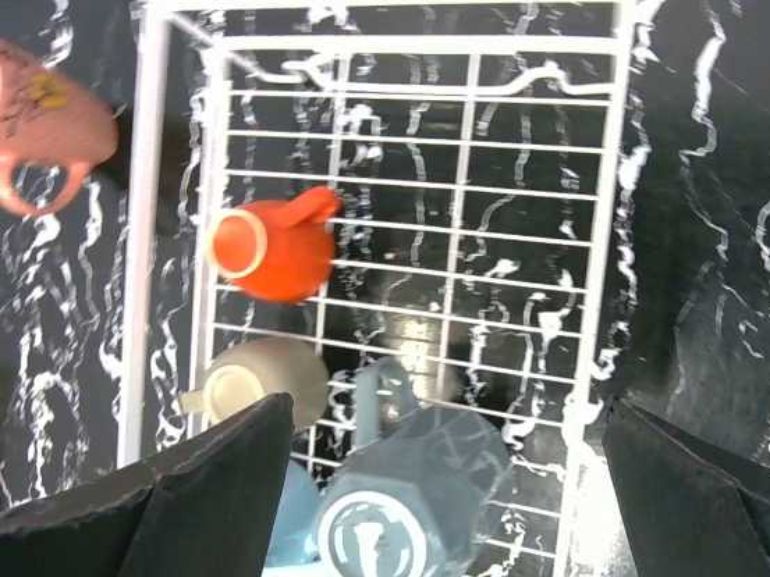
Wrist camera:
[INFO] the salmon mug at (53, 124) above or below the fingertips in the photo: above
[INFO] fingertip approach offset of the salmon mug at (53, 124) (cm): 28.4
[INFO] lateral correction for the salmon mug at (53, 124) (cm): left by 28.0
